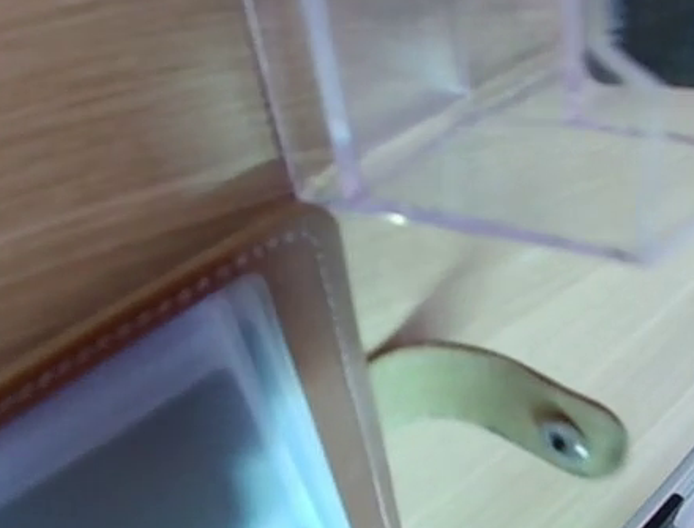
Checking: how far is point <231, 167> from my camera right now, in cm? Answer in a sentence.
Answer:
Relative to the camera, point <231, 167> sits at a depth of 8.6 cm.
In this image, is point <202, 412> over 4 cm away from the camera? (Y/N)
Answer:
Y
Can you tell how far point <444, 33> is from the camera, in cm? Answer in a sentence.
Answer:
Seen from the camera, point <444, 33> lies at a depth of 10.0 cm.
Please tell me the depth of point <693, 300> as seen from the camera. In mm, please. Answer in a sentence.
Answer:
Point <693, 300> has a depth from the camera of 249 mm.
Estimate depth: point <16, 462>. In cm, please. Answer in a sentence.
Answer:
The range from the camera to point <16, 462> is 7.1 cm.
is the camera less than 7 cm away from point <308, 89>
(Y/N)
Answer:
N
